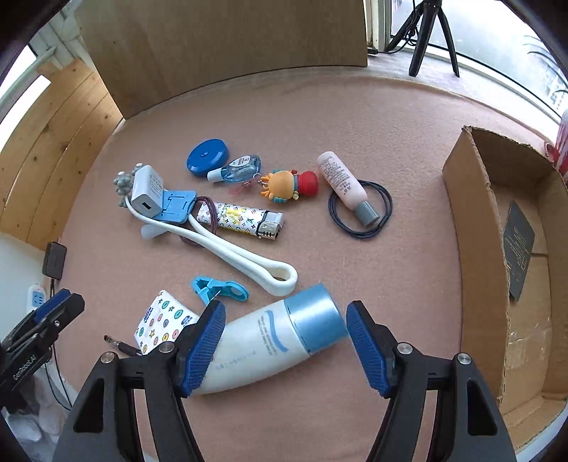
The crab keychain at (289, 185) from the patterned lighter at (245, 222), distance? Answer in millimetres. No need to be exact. 48
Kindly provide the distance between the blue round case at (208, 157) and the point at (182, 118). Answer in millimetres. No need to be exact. 158
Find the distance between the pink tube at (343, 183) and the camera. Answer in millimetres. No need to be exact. 163
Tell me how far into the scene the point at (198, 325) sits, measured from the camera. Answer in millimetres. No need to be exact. 88
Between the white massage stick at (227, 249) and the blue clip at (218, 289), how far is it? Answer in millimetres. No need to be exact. 32
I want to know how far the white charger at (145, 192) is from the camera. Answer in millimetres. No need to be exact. 175
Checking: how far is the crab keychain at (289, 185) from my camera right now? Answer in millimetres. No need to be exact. 177
